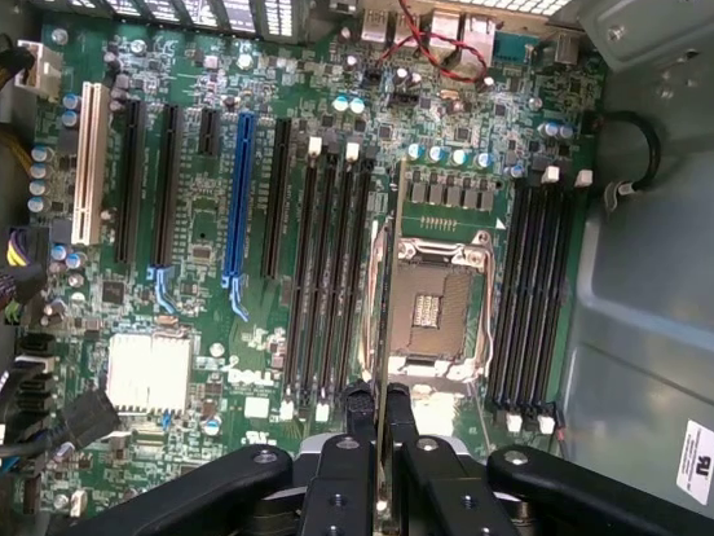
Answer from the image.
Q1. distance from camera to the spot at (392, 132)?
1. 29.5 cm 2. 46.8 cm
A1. 1

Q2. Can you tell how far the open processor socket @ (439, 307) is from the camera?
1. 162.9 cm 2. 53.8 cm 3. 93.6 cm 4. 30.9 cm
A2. 4

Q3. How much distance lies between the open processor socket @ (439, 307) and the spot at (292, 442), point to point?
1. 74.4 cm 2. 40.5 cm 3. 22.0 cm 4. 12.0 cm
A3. 4

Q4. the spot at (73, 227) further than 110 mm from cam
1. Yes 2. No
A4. 1

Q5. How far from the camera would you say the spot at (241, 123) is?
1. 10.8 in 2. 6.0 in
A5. 1

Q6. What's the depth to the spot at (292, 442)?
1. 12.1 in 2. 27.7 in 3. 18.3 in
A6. 1

